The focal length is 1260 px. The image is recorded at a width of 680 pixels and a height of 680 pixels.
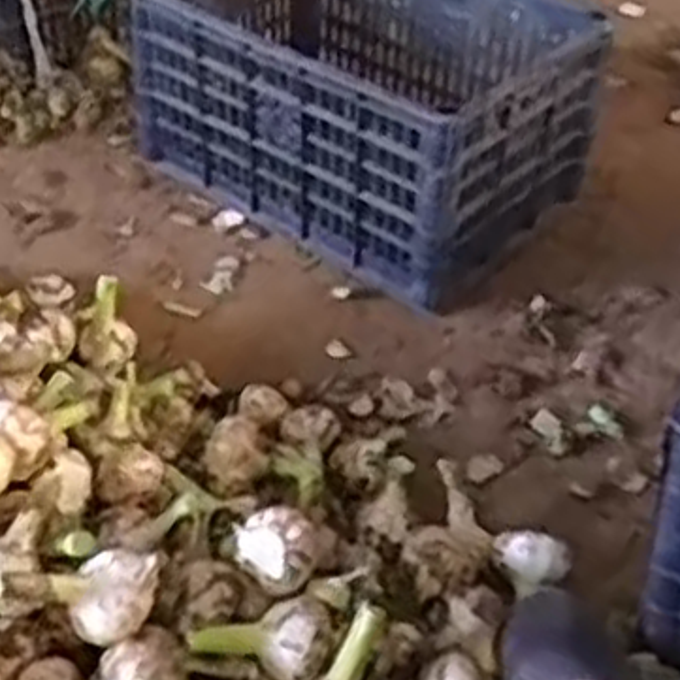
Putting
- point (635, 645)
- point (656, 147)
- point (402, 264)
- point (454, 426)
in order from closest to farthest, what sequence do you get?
point (635, 645)
point (454, 426)
point (402, 264)
point (656, 147)

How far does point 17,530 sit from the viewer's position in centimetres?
84.6

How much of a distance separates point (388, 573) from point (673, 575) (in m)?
0.217

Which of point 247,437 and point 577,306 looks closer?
point 247,437

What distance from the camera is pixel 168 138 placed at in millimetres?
1354

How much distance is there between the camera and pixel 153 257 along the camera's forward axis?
130.0 centimetres

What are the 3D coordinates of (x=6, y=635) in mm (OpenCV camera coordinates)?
(-211, 187, 816)

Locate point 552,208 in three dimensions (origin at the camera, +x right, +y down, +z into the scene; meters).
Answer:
(0.226, -0.140, 1.334)

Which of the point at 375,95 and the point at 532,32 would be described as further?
the point at 532,32

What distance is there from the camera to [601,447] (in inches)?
43.30

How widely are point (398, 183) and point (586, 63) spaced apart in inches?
9.10

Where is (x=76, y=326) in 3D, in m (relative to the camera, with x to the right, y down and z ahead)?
(-0.240, -0.012, 1.152)

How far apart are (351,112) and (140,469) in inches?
16.03

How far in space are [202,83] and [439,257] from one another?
30.6 cm

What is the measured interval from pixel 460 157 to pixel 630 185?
32.1 cm

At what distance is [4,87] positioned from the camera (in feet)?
4.784

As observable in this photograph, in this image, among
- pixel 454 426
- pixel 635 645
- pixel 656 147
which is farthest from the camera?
pixel 656 147

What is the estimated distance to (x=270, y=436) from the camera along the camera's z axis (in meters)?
1.056

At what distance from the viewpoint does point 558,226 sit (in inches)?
51.00

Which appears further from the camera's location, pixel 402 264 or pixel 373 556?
pixel 402 264

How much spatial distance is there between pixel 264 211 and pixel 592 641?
0.608 meters

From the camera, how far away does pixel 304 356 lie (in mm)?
1218

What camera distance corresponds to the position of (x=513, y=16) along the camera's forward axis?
1.273 metres
